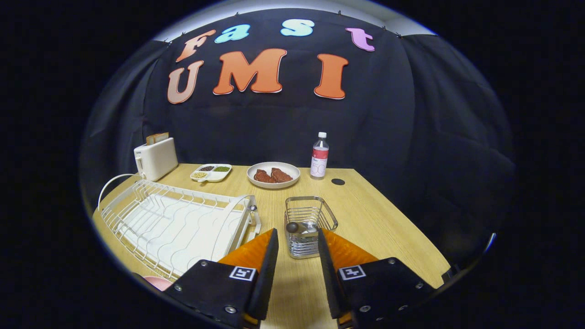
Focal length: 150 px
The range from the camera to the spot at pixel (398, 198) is 76.7 cm.
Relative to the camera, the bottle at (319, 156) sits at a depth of 51.0 cm.
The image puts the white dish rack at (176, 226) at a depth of 23.3 cm.
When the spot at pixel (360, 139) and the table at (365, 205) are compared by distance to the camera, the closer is the table at (365, 205).
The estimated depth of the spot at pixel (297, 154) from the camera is 69.9 cm.
